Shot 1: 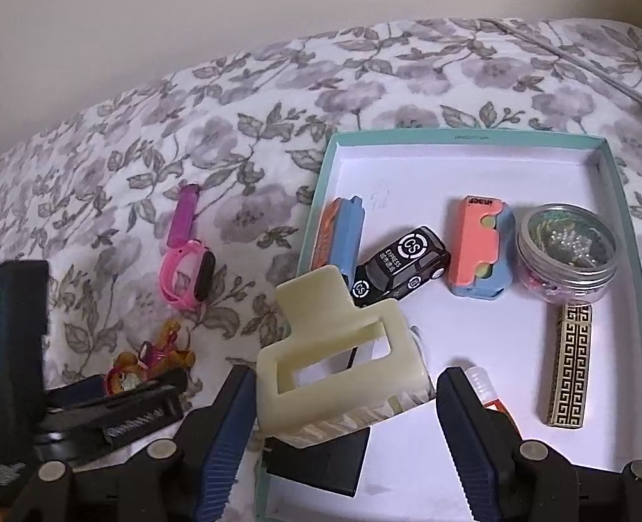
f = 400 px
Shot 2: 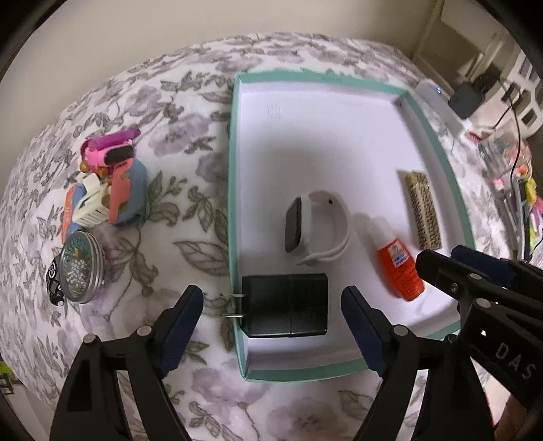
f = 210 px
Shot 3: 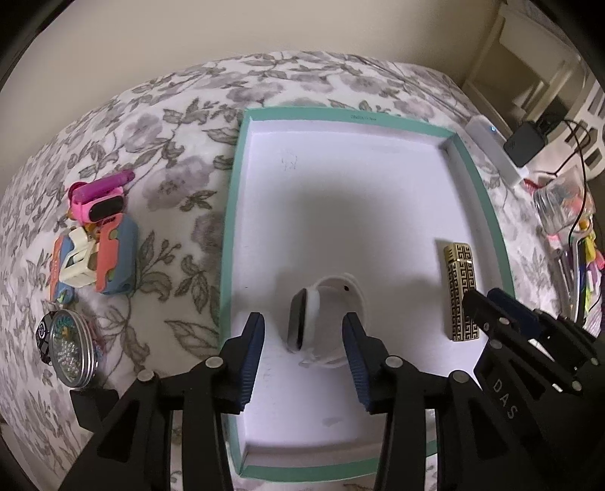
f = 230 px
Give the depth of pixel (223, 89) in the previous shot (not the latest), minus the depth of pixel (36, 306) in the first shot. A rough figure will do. 72 mm
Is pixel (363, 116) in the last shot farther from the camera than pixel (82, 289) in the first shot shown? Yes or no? no
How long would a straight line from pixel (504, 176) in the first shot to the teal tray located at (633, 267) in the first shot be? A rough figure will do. about 124 mm
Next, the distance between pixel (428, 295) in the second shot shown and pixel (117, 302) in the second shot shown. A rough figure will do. about 294 mm
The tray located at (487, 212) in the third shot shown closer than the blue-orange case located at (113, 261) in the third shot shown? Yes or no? no
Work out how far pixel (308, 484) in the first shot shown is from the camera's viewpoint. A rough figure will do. about 188 mm
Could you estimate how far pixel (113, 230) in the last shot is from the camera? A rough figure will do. about 151 mm
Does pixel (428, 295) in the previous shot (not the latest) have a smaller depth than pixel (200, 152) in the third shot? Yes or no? yes
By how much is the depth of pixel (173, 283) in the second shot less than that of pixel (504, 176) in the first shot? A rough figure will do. 124 mm
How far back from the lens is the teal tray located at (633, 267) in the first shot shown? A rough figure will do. about 200 mm
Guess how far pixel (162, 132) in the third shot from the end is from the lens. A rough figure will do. about 454 mm
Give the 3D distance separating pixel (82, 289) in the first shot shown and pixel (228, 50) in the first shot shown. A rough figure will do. about 380 mm
